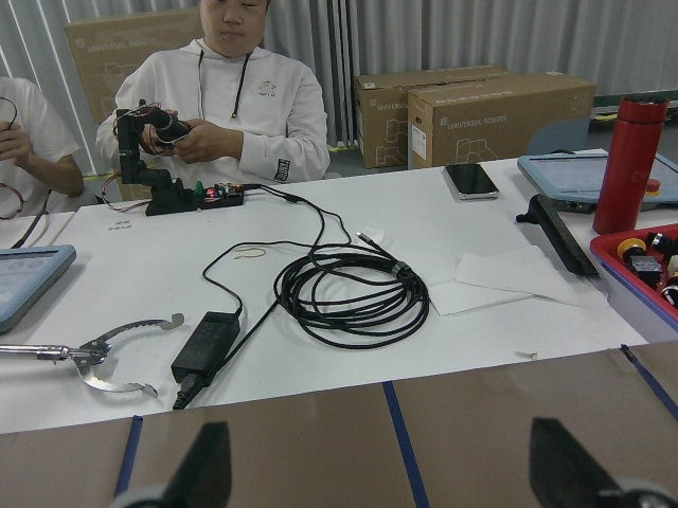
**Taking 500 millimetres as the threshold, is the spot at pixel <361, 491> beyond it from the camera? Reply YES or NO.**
NO.

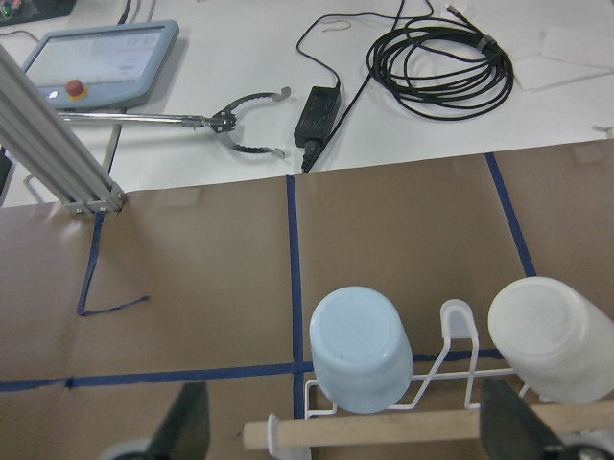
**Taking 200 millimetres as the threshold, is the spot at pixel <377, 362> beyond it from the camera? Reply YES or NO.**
YES.

